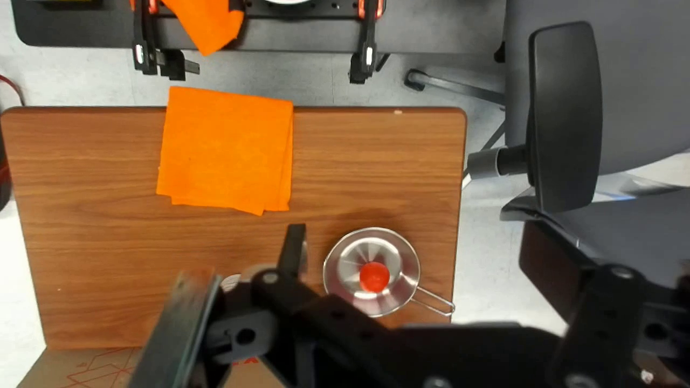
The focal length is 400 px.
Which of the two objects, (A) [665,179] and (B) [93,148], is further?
(A) [665,179]

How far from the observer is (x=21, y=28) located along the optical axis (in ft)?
1.545

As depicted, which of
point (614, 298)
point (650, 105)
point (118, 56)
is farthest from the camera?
point (118, 56)

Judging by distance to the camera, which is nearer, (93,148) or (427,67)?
(93,148)

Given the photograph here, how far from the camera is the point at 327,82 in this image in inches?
47.35

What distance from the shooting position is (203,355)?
8.4 cm

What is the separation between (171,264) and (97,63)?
36.42 inches

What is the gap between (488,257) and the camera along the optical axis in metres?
1.371

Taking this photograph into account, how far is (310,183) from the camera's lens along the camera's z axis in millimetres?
537

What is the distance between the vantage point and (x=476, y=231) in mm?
1344

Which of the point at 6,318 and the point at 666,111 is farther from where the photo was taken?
the point at 6,318

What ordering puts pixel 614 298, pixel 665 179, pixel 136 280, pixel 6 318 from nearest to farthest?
pixel 614 298
pixel 136 280
pixel 665 179
pixel 6 318

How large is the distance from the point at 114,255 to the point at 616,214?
86.5cm

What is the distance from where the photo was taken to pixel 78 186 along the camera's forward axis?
20.42 inches

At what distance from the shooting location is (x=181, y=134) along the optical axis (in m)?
0.508

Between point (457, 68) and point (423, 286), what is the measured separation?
0.839 meters

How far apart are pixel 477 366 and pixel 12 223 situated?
5.065ft

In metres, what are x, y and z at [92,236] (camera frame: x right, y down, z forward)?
(-0.345, 0.055, 0.536)

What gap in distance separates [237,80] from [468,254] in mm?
940

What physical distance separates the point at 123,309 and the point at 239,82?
2.605ft

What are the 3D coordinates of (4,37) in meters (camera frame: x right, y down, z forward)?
(-0.979, -0.453, 1.131)

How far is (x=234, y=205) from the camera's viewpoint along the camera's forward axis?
531mm

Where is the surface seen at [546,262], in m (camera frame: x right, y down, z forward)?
(0.072, 0.024, 0.143)
